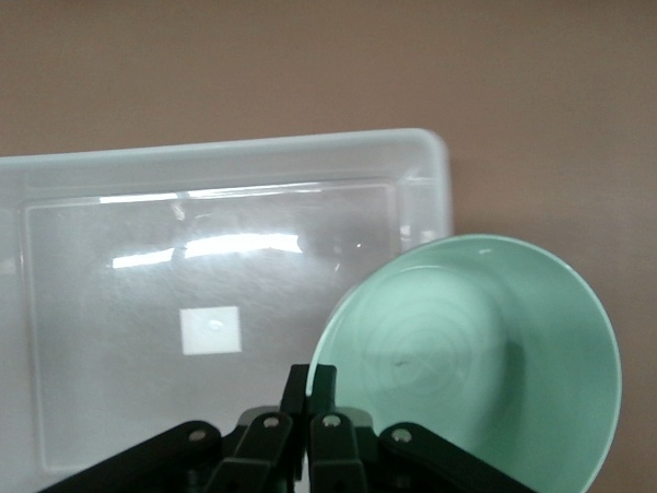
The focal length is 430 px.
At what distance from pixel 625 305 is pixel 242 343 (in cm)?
30.5

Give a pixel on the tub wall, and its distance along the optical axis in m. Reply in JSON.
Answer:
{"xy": [429, 187], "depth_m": 0.255}

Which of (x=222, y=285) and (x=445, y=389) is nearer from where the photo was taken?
(x=445, y=389)

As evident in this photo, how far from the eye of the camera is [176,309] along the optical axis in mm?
340

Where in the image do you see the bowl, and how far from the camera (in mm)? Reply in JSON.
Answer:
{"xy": [476, 362], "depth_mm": 197}

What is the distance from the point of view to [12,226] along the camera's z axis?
0.34m

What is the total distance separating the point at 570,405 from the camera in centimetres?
16.9

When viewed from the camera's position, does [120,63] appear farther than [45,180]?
Yes

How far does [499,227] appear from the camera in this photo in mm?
331

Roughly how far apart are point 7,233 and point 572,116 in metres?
0.46

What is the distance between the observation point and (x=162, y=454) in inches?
4.03

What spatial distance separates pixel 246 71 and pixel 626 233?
0.33 meters

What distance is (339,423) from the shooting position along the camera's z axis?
0.385 ft

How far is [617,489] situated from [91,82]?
1.735ft

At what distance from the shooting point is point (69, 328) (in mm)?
342

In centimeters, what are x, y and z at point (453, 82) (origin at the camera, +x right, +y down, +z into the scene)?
(9.9, -13.0, 33.3)

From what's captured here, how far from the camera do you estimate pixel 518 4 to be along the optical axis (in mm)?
333

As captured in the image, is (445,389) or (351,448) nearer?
(351,448)

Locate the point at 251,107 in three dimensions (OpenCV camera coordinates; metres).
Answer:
(-0.061, -0.111, 0.339)
